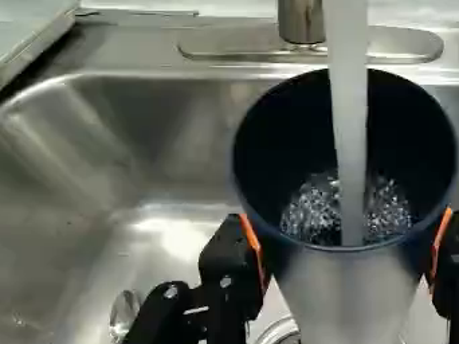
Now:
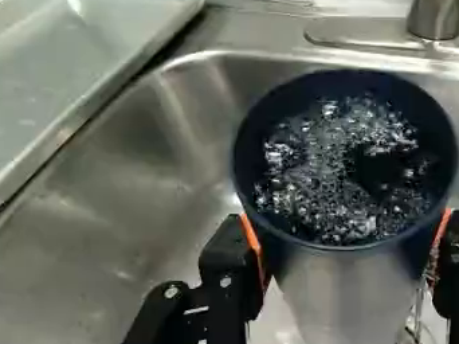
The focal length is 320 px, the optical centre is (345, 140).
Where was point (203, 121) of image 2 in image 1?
[82, 148]
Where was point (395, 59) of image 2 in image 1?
[272, 67]
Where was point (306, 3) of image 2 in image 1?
[190, 13]
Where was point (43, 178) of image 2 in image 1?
out of view
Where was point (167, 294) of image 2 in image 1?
on the gripper
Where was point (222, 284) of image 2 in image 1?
on the gripper
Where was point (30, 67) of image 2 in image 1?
out of view
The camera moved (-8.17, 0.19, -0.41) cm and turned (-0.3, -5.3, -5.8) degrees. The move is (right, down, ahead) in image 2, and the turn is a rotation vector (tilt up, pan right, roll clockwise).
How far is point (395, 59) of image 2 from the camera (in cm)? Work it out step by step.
Match in image 1: (272, 67)
Lens distortion: small
Without the rotation = (272, 67) rotated by (0.3, 5.3, 5.8) degrees = (310, 61)
Shift in x = 310 - 395 = -85 px
Pixels from centre = 310 - 345 = -35 px
Depth = (focal length × move right - pixels from centre × move ahead) / shift = (320 × (-8.17) - (-35) × (-0.41)) / (-85) = (-2614.4 - 14.35) / (-85) = -2628.75 / (-85) = 30.9 cm
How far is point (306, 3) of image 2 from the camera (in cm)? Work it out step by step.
Match in image 1: (190, 13)
Lens distortion: small
Without the rotation = (190, 13) rotated by (0.3, 5.3, 5.8) degrees = (238, 3)
Shift in x = 238 - 306 = -68 px
Pixels from centre = 238 - 345 = -107 px
Depth = (focal length × move right - pixels from centre × move ahead) / shift = (320 × (-8.17) - (-107) × (-0.41)) / (-68) = (-2614.4 - 43.87) / (-68) = -2658.27 / (-68) = 39.1 cm
